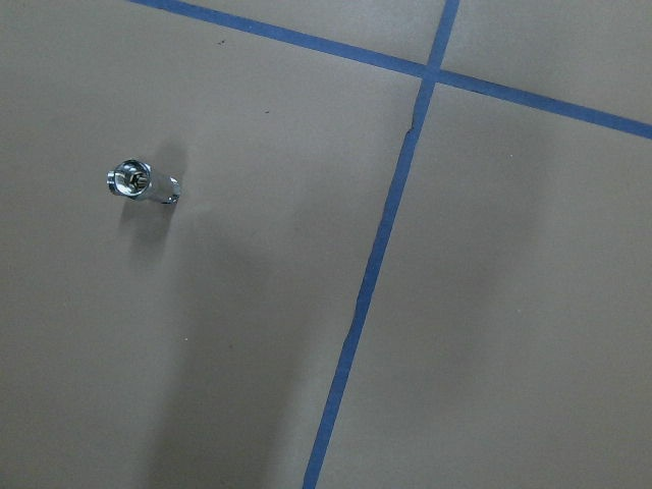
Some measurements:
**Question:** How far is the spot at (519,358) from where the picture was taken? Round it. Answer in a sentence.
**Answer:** The camera is 34cm from the spot at (519,358).

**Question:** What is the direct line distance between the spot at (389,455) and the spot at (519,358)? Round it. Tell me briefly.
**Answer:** Close to 12cm.

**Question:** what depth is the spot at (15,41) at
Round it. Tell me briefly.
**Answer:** Roughly 37cm from the viewpoint.

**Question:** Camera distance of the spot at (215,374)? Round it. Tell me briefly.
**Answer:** Estimated at 35cm.

